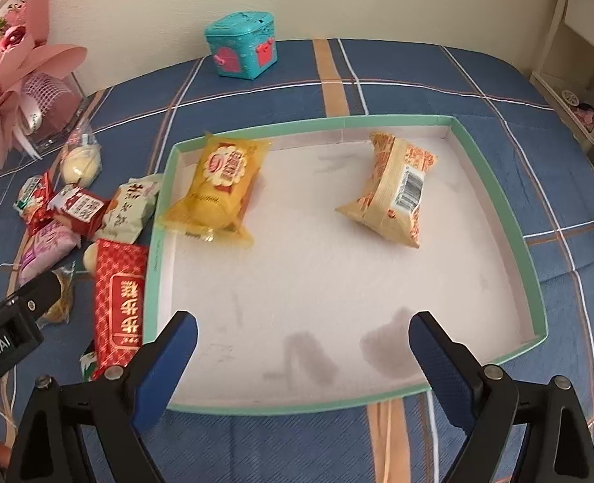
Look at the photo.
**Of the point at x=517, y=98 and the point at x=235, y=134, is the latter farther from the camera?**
No.

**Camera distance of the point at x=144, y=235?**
Roughly 23.8 centimetres.

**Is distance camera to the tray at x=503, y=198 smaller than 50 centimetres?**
Yes.

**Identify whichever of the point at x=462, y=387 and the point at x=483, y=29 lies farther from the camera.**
That would be the point at x=483, y=29.

